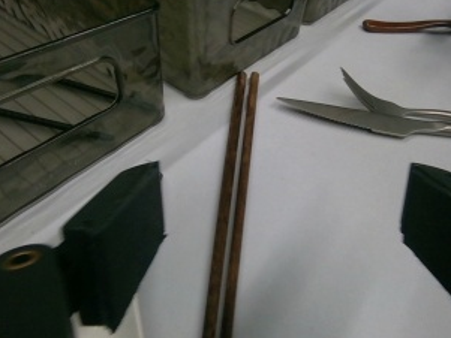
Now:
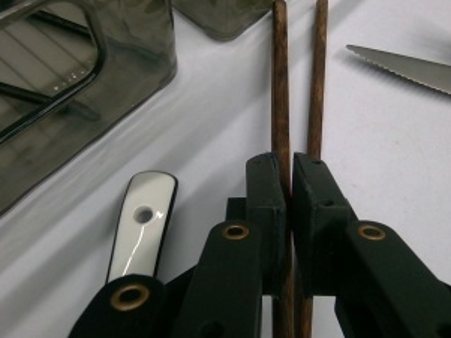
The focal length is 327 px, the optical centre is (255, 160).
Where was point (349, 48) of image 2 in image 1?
[279, 99]
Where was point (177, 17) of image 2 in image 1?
[166, 86]
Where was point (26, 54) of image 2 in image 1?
[66, 108]
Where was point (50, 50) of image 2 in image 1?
[82, 105]
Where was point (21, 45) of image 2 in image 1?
[64, 103]
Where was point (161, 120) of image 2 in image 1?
[152, 143]
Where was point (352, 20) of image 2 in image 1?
[283, 85]
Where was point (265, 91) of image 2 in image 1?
[223, 126]
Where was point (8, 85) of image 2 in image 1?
[55, 124]
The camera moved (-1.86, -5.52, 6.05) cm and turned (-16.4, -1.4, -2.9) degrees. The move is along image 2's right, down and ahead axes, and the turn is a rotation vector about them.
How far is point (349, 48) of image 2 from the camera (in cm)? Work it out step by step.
In image 1: (279, 99)
Lens distortion: small
With the camera's turn undone = (279, 99) rotated by (16.4, 1.4, 2.9) degrees = (296, -5)
Parallax in x = 296 - 349 = -53 px
Pixels from centre = 296 - 255 = 41 px
Depth = (focal length * move right - pixels from centre * move ahead) / parallax = (327 * (-1.86) - 41 * 6.05) / (-53) = (-608.22 - 248.05) / (-53) = -856.27 / (-53) = 16.2 cm
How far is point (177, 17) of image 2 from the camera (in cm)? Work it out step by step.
In image 1: (166, 86)
Lens distortion: small
With the camera's turn undone = (166, 86) rotated by (16.4, 1.4, 2.9) degrees = (171, -26)
Parallax in y = -26 - 17 = -43 px
Pixels from centre = -26 - 160 = -186 px
Depth = (focal length * move down - pixels from centre * move ahead) / parallax = (327 * (-5.52) - (-186) * 6.05) / (-43) = (-1805.04 - (-1125.3)) / (-43) = -679.74 / (-43) = 15.8 cm
